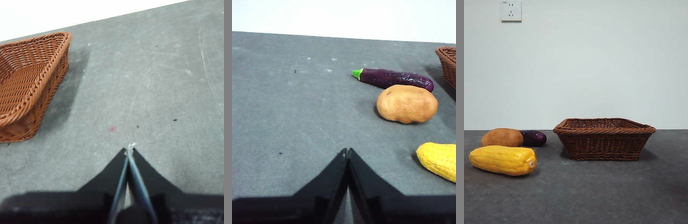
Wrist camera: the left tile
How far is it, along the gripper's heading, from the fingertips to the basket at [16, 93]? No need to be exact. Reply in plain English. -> The axial distance from the jaws to the basket at [16, 93] is 0.28 metres.
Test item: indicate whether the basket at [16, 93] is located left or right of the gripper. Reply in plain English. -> Relative to the gripper, the basket at [16, 93] is on the left.
